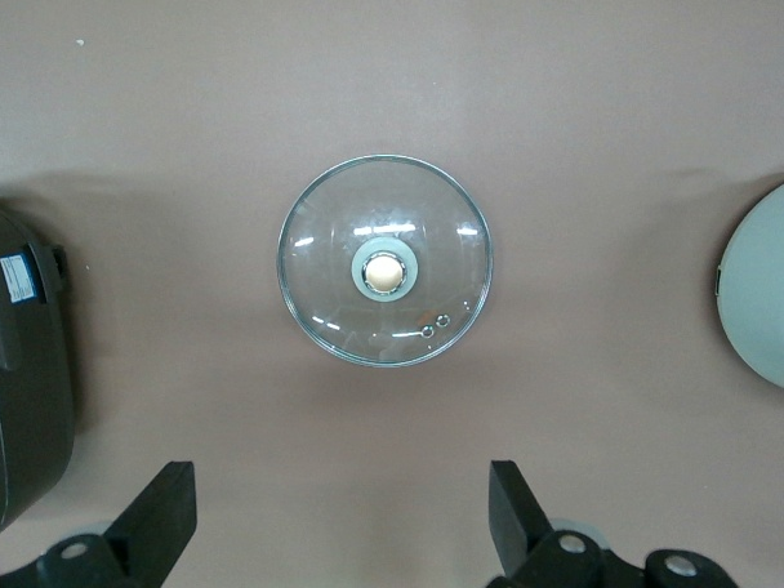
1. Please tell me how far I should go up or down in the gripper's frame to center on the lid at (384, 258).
5.7 cm up
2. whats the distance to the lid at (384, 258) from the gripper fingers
36.0 cm
